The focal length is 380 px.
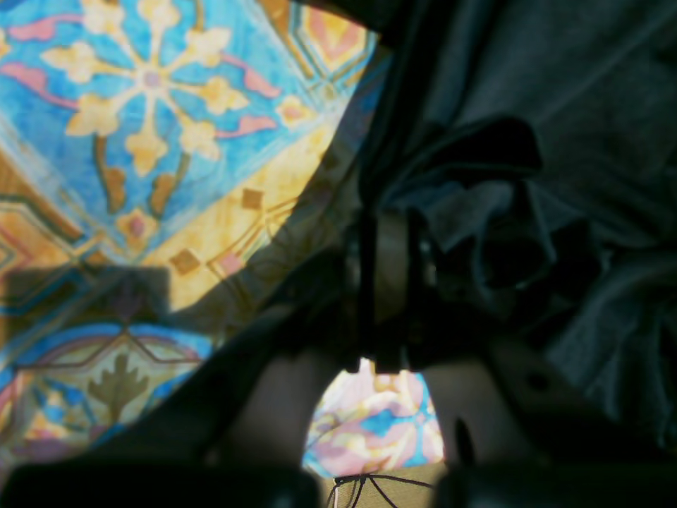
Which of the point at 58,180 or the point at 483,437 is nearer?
the point at 483,437

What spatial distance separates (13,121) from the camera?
0.133m

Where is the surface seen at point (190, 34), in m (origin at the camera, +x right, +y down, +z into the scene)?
(-0.052, -0.078, 0.144)

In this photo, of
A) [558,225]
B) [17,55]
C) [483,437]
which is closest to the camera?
[483,437]

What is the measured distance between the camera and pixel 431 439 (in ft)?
0.587

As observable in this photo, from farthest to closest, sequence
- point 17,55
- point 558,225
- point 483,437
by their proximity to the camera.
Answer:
point 558,225
point 17,55
point 483,437

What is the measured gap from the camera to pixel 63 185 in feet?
0.453

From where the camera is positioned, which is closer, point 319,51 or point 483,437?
point 483,437

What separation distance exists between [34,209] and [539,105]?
0.683 ft

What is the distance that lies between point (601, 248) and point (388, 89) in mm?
147

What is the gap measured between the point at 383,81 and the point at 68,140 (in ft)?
0.373

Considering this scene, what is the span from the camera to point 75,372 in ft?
0.468

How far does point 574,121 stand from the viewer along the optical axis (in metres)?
0.186

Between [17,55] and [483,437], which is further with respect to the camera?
[17,55]

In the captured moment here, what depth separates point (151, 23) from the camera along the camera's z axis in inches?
5.56

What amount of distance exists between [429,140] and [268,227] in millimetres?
73

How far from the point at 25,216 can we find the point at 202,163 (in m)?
0.057

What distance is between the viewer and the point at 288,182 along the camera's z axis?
0.156 metres

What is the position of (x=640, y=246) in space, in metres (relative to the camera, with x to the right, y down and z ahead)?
(0.177, -0.004, 0.204)

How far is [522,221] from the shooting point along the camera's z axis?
0.178 meters

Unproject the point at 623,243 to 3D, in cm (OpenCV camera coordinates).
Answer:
(16.4, -0.6, 20.1)

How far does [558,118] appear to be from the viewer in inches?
7.19

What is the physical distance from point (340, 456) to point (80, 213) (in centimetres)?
13.7
